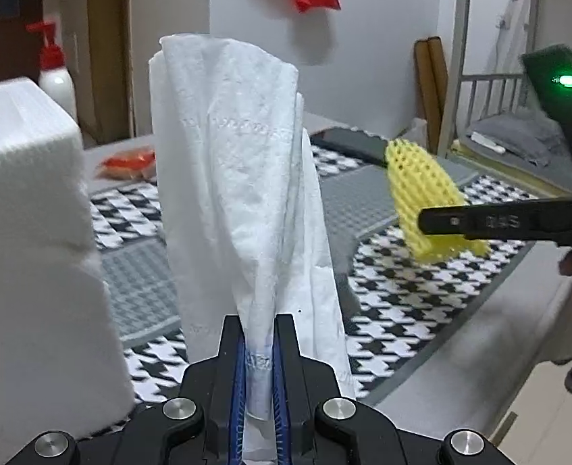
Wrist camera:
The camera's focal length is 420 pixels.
Check whether the distance from the camera to pixel (149, 157) is below 100 cm.
1) Yes
2) No
Answer:
1)
What distance is pixel (111, 24) from the camera at?
1) 237.4 cm
2) 804.1 cm
3) 436.9 cm
Answer:
1)
When you look at this photo, can you tell me which of the two, pixel (447, 270) or pixel (18, 181), is positioned farther away from the camera that took it?
1) pixel (447, 270)
2) pixel (18, 181)
Answer:
1)
Taking depth into account, what's the distance between pixel (18, 181) and pixel (447, 270)?
1) 71.1 cm
2) 32.5 cm
Answer:
2)
Estimate depth: pixel (50, 194).
1) 6.6 cm
2) 12.7 cm
3) 3.4 cm
4) 1.8 cm
Answer:
2)
From the camera, how far is pixel (279, 201)?
1) 11.9 cm
2) 5.6 cm
3) 2.6 cm
Answer:
1)
